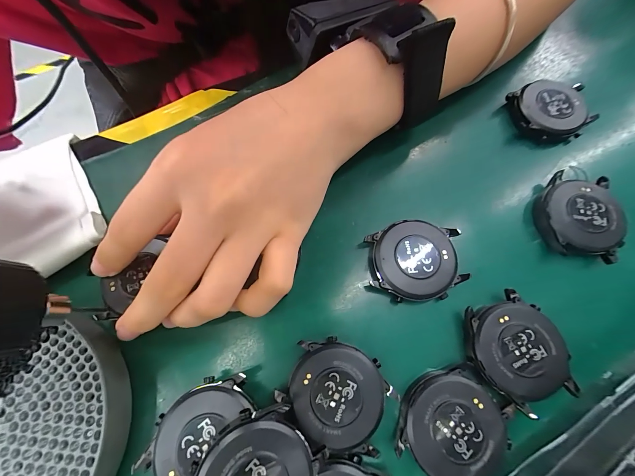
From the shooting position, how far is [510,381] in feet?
0.42

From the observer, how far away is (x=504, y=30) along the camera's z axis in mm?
153

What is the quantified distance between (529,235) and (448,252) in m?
0.07

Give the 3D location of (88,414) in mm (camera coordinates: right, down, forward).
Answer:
(-106, 81, 125)

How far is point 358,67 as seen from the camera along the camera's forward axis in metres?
0.14

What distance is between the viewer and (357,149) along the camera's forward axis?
0.15 m

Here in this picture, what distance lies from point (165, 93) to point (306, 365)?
35.3cm

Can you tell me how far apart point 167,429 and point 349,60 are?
192 millimetres

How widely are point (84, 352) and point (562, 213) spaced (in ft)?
0.87

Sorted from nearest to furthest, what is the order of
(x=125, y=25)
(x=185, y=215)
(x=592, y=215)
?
(x=185, y=215) < (x=592, y=215) < (x=125, y=25)

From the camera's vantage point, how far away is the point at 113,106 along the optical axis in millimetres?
357

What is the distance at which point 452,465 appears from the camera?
0.383 ft

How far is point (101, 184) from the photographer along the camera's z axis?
0.18 metres

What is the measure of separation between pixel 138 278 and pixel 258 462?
10.4 centimetres

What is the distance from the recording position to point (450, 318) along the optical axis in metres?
0.16

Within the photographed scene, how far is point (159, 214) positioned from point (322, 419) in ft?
0.38

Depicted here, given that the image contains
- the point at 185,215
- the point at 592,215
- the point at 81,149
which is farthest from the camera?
the point at 81,149

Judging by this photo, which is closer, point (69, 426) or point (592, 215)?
point (69, 426)

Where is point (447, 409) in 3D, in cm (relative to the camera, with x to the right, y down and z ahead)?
(5.9, 7.8, 12.3)

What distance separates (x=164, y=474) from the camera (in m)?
0.11

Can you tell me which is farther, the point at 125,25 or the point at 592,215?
the point at 125,25

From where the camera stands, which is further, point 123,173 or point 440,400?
point 123,173

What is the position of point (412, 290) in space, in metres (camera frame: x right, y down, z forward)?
(0.049, 0.027, 0.139)
